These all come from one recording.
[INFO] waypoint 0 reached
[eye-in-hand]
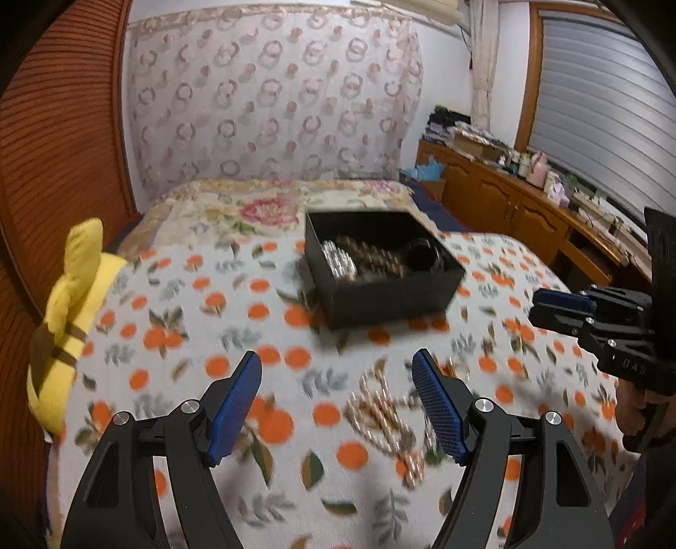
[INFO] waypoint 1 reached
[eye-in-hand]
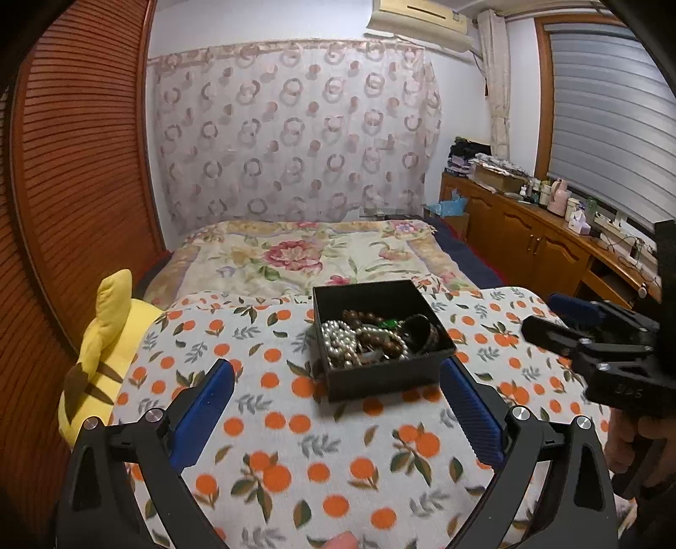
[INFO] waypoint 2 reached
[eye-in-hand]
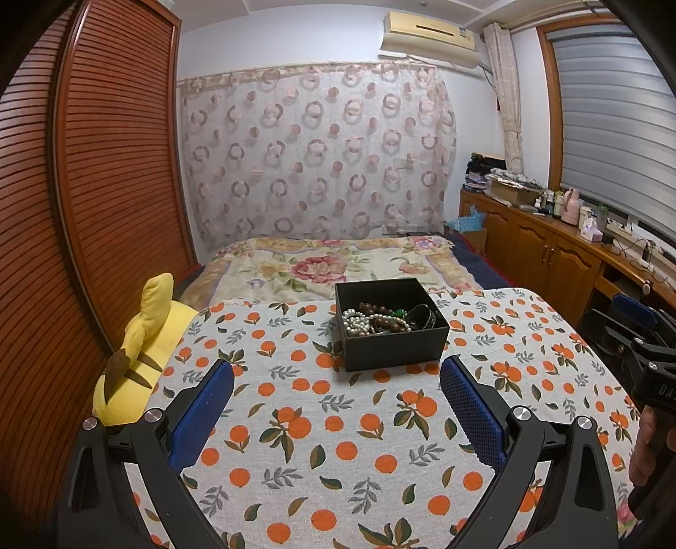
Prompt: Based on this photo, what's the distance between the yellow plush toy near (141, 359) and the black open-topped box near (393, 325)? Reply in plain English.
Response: Straight line: 20.1 inches.

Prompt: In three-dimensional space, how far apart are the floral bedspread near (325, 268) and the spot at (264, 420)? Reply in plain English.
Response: Somewhere around 39.5 inches.

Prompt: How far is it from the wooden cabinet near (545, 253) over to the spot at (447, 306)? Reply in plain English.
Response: Somewhere around 53.4 inches.

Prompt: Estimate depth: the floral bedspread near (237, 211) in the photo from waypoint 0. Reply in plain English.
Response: It's 40.1 inches away.

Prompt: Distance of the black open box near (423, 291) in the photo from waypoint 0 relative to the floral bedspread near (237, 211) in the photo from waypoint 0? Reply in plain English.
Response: Straight line: 39.3 inches.

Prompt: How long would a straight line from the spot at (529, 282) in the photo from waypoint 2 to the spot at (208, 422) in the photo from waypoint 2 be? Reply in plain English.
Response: Best guess: 72.9 inches.

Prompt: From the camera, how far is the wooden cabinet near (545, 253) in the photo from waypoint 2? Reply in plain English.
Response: Looks like 47.6 inches.

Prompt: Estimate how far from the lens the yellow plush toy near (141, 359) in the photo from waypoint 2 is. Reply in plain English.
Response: Looks like 16.7 inches.

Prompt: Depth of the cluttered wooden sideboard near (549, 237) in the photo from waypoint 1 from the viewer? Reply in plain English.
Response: About 42.8 inches.

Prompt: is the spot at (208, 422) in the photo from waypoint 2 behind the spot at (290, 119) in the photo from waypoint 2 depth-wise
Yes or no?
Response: No.

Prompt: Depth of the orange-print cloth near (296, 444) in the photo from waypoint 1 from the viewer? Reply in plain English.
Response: Its depth is about 8.0 inches.

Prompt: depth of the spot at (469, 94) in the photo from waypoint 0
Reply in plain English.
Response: Roughly 65.8 inches from the viewpoint.

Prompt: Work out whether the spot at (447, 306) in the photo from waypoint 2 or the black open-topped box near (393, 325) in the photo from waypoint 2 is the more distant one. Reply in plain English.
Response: I think the spot at (447, 306) in the photo from waypoint 2.

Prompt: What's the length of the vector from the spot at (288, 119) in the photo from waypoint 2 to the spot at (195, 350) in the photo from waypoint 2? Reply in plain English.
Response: ~78.4 inches

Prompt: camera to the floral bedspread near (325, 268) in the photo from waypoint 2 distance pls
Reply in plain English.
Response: 48.1 inches from the camera.

